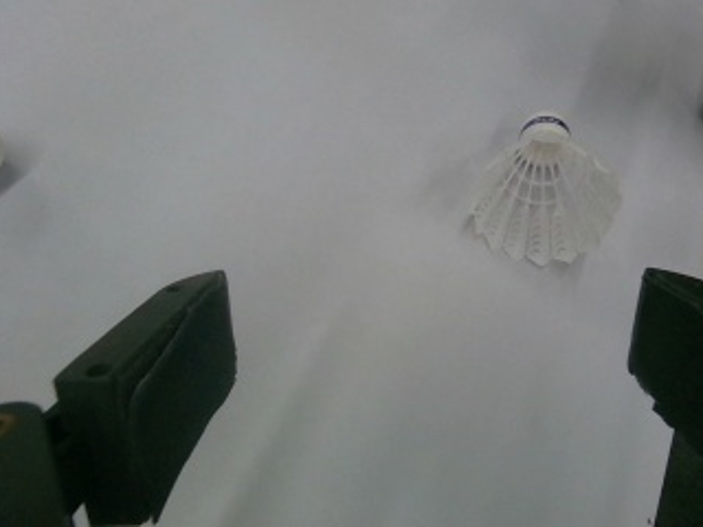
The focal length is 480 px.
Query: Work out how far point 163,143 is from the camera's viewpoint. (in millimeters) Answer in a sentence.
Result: As far as I can tell, point 163,143 is 213 mm from the camera.
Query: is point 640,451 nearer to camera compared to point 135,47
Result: yes
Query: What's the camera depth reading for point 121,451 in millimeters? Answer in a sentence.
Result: Seen from the camera, point 121,451 lies at a depth of 64 mm.
